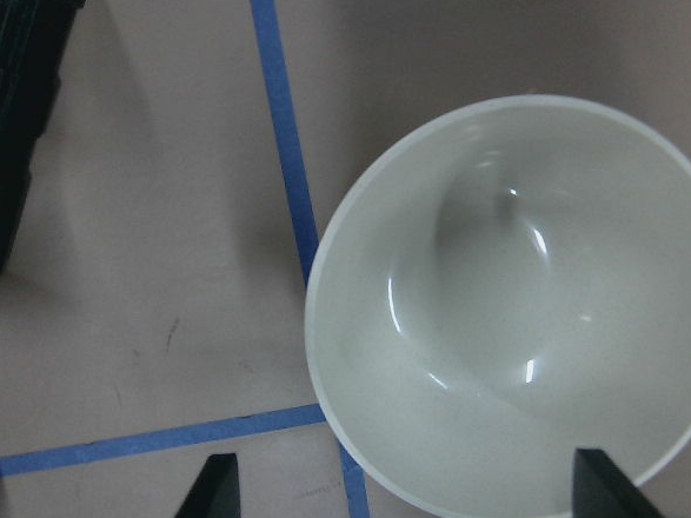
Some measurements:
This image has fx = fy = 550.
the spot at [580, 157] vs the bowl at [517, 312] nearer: The spot at [580, 157].
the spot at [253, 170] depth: 9.4 inches.
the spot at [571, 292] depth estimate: 9.8 inches.
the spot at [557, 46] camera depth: 9.2 inches.
